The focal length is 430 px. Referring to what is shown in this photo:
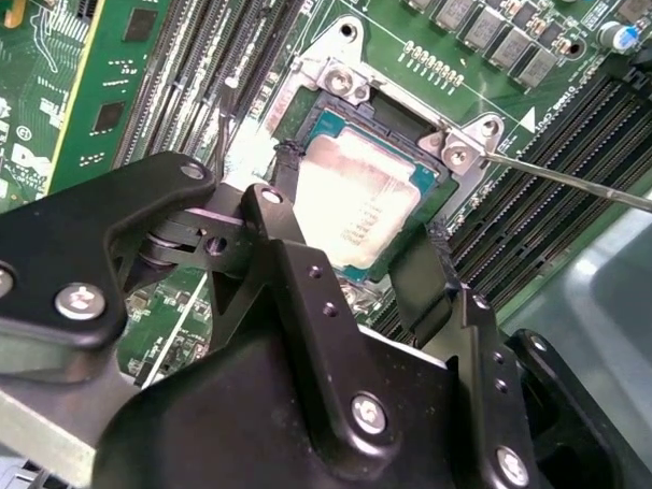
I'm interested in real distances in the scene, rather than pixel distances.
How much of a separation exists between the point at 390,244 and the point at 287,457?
0.369ft

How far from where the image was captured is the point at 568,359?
5.95 inches

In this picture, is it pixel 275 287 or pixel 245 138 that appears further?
pixel 245 138

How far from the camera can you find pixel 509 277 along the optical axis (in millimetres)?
171

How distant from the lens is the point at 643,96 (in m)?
0.126

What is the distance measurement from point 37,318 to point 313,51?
108 millimetres

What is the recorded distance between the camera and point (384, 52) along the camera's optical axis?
13.1 cm

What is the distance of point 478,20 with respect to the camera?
12.1 cm

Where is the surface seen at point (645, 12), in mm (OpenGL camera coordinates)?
(93, 67, -123)

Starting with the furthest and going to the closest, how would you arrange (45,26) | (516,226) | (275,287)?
(516,226)
(45,26)
(275,287)

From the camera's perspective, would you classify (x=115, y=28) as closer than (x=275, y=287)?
No

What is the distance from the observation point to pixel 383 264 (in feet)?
0.556

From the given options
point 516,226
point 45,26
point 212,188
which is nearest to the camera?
point 212,188

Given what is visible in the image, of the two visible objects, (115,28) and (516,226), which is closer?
(115,28)

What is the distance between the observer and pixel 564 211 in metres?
0.155

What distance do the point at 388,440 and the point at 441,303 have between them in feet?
0.218

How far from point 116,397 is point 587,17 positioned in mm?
153

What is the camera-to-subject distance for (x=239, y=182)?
154mm

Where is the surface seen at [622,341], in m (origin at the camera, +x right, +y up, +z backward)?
(0.096, -0.031, -0.139)

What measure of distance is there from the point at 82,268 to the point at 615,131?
0.157m

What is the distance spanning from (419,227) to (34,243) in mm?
123

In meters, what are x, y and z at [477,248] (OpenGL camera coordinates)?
(0.058, -0.002, -0.165)

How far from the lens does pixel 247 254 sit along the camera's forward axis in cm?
10.9
